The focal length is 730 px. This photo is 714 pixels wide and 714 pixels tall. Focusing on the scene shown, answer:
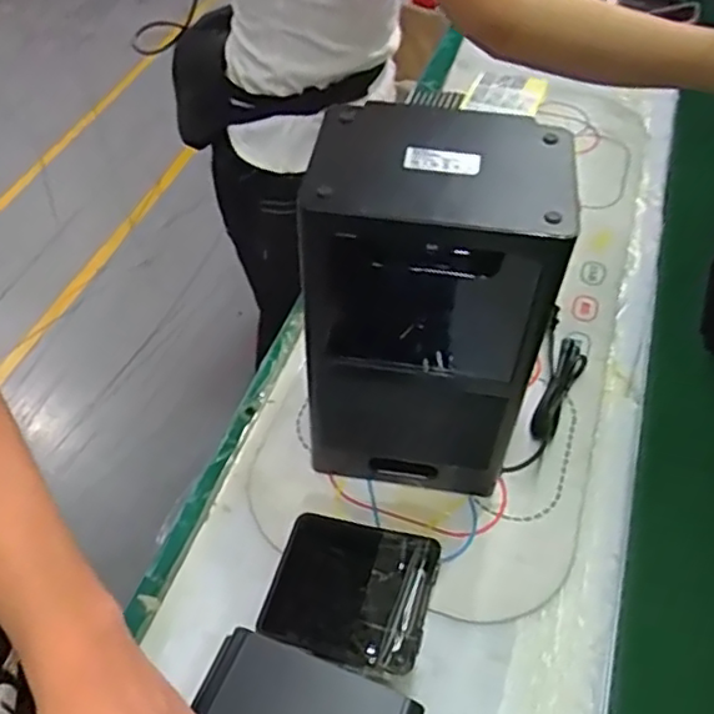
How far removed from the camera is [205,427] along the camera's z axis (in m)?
2.00

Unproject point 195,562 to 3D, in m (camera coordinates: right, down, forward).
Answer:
(-0.161, 0.204, 0.727)

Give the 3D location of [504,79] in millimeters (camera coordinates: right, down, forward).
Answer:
(264, -497, 1308)

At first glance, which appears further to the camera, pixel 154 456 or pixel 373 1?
pixel 154 456

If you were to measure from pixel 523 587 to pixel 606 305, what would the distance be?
0.41m

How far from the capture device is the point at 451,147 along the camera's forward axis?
53.6cm

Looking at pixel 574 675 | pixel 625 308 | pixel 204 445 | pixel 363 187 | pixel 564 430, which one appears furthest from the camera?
pixel 204 445

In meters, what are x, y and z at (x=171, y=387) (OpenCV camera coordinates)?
(-0.517, 0.085, 2.039)

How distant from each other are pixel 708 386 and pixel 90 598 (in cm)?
83.9

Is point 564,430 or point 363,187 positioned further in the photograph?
point 564,430

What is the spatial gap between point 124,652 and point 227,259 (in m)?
1.58

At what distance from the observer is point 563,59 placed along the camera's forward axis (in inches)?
25.56

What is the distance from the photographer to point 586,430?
2.667ft

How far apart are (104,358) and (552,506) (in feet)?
5.37

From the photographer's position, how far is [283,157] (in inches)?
33.91

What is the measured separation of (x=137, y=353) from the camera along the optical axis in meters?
2.07

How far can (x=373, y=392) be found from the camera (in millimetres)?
655

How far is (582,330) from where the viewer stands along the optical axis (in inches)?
36.37

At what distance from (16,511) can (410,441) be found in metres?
0.40

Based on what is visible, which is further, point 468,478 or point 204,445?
point 204,445

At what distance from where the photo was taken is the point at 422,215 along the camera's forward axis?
50.7cm

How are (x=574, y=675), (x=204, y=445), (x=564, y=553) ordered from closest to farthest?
(x=574, y=675), (x=564, y=553), (x=204, y=445)

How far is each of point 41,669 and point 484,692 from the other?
0.42 m
